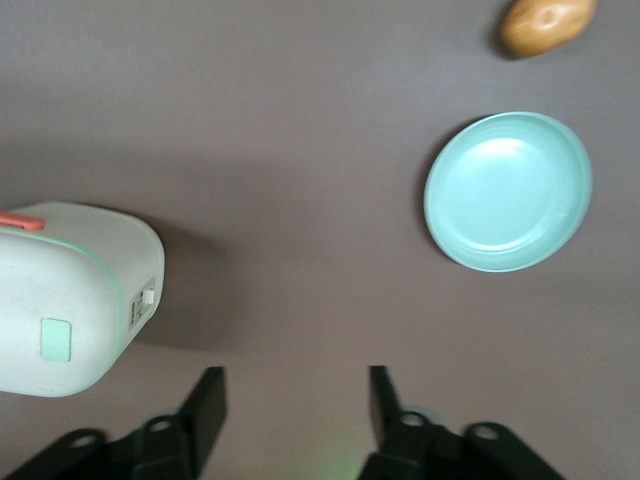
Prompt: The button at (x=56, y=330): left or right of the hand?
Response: left

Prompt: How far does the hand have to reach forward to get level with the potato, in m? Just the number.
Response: 0.27

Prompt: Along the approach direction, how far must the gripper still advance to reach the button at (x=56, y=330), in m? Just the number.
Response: 0.19

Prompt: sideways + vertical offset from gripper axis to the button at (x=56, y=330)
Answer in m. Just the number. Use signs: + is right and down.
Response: [-0.24, 0.05]

